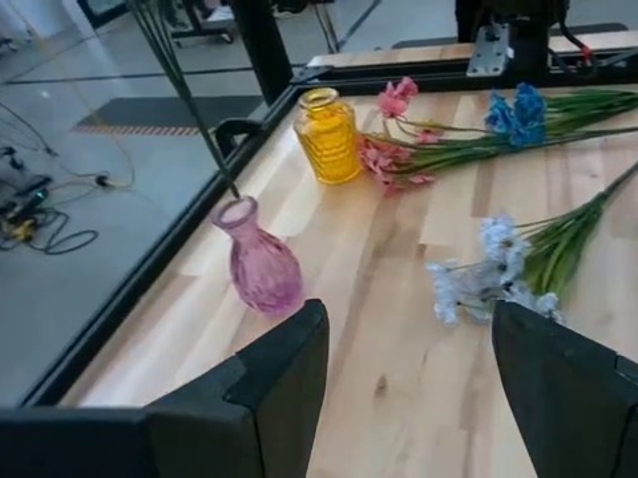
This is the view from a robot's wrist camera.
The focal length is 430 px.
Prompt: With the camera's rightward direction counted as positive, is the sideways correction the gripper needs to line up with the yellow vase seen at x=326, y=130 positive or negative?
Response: Negative.

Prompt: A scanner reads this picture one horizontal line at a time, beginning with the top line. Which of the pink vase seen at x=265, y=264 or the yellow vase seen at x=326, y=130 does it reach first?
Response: The yellow vase.

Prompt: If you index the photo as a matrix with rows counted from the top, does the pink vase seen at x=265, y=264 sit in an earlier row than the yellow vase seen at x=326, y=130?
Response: No.

